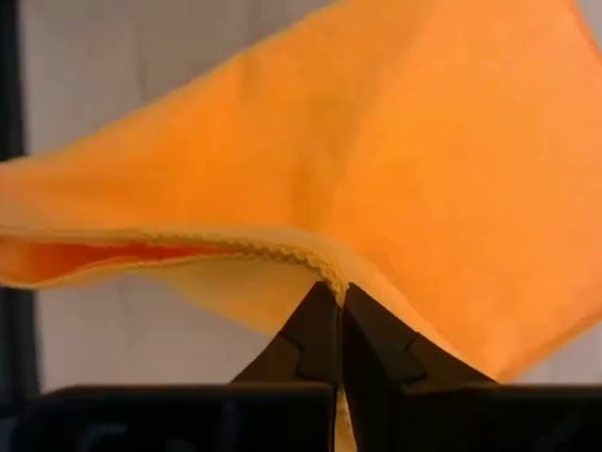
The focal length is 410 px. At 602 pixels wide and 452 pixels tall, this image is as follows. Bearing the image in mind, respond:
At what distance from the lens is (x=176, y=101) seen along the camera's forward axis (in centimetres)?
19.2

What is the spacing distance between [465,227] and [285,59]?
4.74 inches

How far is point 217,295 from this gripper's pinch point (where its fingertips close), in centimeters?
9.9

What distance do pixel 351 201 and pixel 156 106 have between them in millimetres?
103

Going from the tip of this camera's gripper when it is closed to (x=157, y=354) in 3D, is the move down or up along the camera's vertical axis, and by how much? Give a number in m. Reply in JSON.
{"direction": "down", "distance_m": 0.042}

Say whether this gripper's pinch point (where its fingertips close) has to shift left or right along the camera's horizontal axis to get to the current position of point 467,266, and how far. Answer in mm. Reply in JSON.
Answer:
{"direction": "right", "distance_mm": 71}

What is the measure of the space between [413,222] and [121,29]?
168mm

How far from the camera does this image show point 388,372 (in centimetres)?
6.3

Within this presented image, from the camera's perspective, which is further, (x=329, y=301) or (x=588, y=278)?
(x=588, y=278)

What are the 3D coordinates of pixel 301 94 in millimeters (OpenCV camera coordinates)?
(0, -63, 195)

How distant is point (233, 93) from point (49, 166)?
88 mm

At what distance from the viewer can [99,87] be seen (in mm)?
193

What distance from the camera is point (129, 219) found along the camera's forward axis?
0.183 metres

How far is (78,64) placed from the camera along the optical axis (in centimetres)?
19.2

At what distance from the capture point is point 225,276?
18.8cm

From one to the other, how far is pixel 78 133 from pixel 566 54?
0.243 m

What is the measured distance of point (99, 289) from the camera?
0.193 meters

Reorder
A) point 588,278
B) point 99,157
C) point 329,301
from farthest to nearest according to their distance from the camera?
point 588,278
point 99,157
point 329,301

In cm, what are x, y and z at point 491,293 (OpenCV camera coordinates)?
(9.5, 3.3, 20.1)

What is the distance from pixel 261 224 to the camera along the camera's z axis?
7.69 inches

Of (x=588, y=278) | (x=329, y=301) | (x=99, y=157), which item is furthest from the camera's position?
(x=588, y=278)

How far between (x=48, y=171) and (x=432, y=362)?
17.7 centimetres

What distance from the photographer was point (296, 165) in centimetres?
19.6

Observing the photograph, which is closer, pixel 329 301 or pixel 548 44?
pixel 329 301

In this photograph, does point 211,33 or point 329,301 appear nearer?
point 329,301

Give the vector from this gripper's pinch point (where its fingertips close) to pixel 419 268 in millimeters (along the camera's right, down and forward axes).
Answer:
(47, 1, 91)

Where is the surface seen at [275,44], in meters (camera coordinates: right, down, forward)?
(-0.012, -0.087, 0.195)
